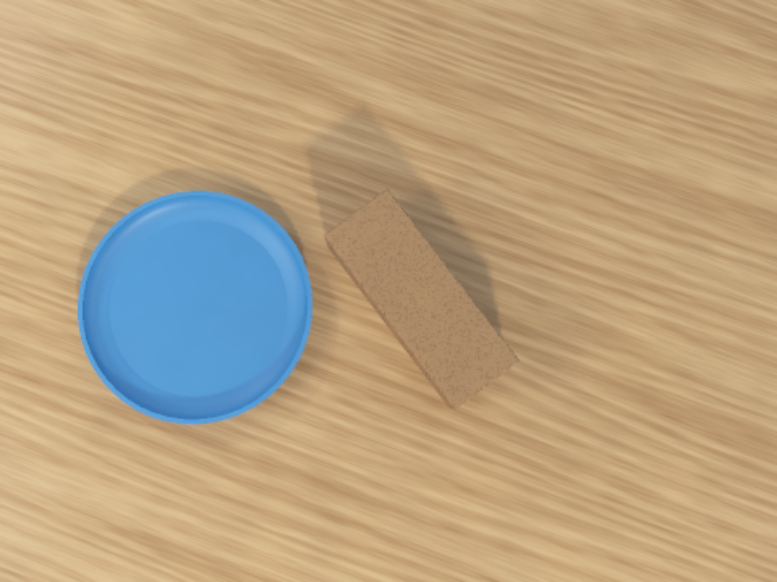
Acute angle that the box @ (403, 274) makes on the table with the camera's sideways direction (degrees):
53°
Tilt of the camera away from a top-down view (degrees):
7°
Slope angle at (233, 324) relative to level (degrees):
0°
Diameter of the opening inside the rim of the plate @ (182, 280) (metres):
0.137 meters
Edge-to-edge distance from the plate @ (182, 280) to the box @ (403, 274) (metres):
0.017 meters
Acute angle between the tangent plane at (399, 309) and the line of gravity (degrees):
90°
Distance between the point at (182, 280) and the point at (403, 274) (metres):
0.145 meters
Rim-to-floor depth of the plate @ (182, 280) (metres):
0.011 meters
